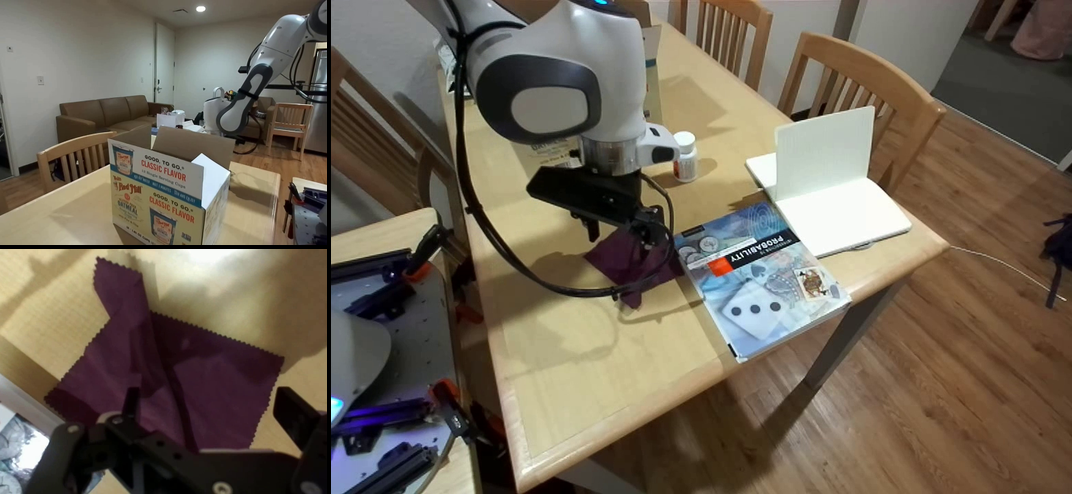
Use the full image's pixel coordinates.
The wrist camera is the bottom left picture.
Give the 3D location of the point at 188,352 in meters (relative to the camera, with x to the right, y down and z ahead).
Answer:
(0.018, -0.014, 0.182)

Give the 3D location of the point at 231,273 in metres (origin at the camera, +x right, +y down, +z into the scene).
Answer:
(0.047, -0.068, 0.174)

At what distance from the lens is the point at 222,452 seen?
3.86 inches

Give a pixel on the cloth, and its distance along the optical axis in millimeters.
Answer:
(222, 385), 190 millimeters

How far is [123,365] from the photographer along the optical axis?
0.583 feet

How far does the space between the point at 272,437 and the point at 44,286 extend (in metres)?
0.203

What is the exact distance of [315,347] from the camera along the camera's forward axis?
191 mm

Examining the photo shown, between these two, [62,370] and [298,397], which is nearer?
[298,397]

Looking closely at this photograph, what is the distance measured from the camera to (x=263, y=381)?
192 mm

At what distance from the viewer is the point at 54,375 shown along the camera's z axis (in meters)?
0.177

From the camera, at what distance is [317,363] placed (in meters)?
0.194

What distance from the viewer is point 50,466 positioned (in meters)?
0.085

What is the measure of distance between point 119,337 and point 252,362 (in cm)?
10.0

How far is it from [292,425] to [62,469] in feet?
0.394

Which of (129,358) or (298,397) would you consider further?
(129,358)

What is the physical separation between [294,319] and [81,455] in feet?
0.561

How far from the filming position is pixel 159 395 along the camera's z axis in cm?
18.3

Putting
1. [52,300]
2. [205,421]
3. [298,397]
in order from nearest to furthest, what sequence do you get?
[298,397]
[52,300]
[205,421]
